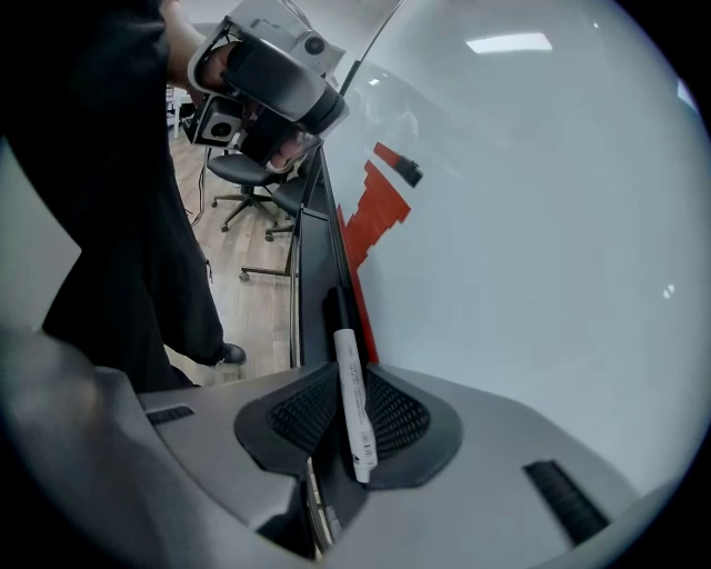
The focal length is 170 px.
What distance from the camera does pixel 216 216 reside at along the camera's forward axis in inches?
43.70

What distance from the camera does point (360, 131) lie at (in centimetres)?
19.5

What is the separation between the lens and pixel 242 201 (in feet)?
3.748

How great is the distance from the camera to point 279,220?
4.395 feet

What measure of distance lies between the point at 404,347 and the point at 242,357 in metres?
0.904

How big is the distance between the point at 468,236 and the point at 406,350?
0.070 m

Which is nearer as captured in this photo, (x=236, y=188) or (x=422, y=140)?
(x=422, y=140)

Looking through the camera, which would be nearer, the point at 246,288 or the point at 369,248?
the point at 369,248

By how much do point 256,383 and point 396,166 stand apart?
0.170 metres

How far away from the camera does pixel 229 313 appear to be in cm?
80.5

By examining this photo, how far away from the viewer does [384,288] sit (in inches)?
4.57

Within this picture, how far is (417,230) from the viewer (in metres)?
0.095

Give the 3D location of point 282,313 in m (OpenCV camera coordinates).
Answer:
(-0.433, 0.189, 0.940)

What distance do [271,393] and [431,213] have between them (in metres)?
0.121

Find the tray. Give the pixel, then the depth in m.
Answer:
(313, 277), 0.159 m

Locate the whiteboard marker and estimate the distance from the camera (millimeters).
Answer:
(357, 428), 94 millimeters

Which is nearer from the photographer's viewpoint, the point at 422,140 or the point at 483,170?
the point at 483,170

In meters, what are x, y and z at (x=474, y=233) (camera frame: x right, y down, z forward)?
(0.053, -0.021, 0.064)

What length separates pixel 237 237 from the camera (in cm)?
111.3
